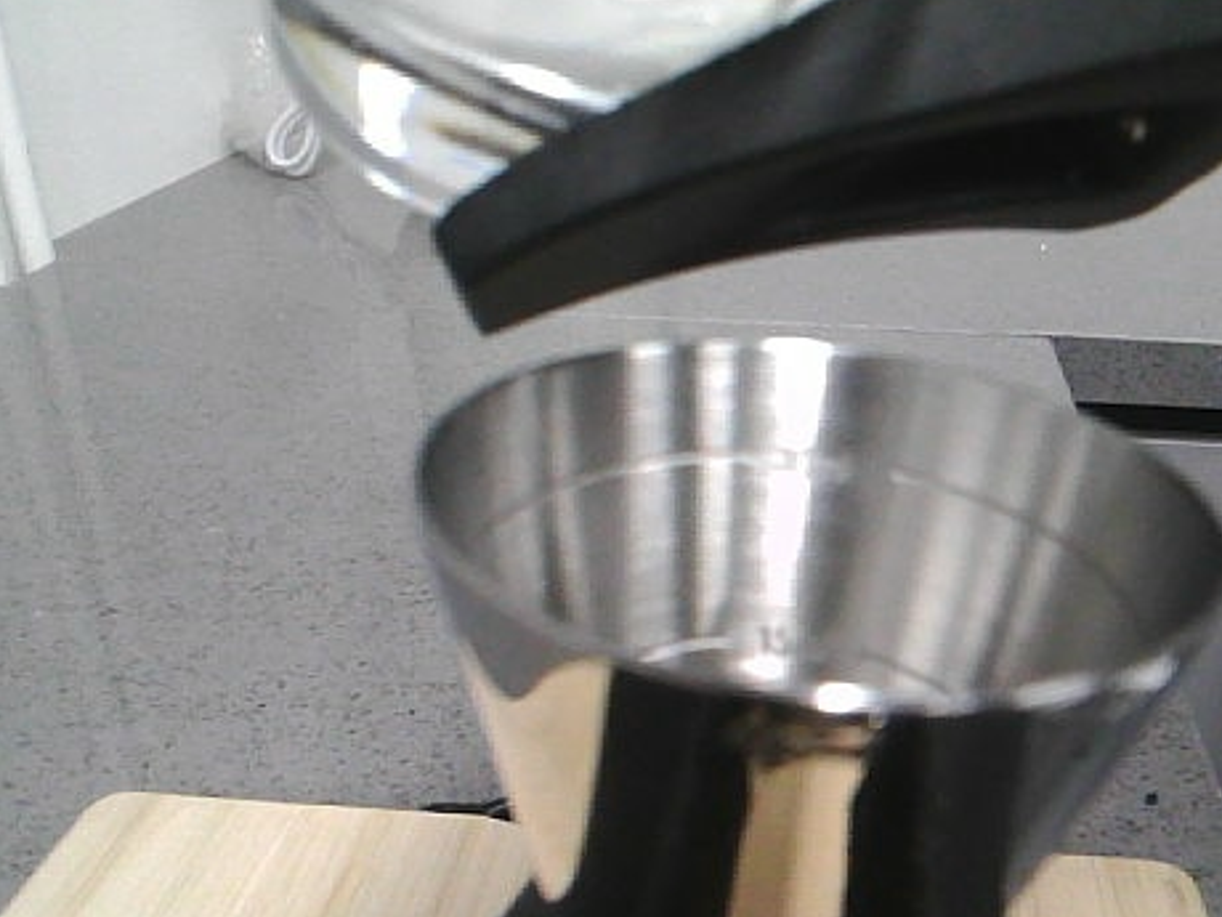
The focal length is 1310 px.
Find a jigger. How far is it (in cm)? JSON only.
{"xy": [822, 615], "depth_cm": 10.0}
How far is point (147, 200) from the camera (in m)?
0.90
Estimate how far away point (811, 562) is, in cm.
9.7
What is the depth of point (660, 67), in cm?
9.3
